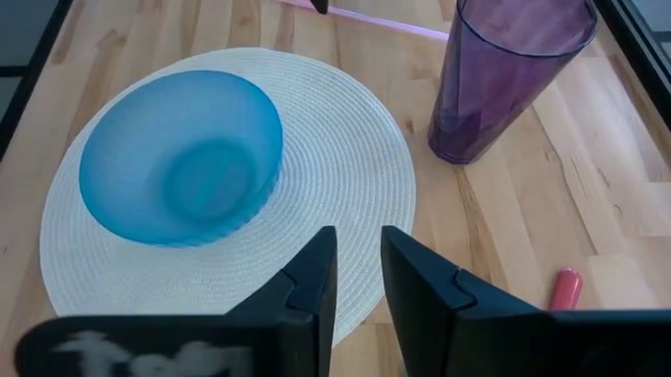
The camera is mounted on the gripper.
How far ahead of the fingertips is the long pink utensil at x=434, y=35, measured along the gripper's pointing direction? Still 38.1 centimetres.
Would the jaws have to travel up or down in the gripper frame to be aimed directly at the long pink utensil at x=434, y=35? The gripper should go up.
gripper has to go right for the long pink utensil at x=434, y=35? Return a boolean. True
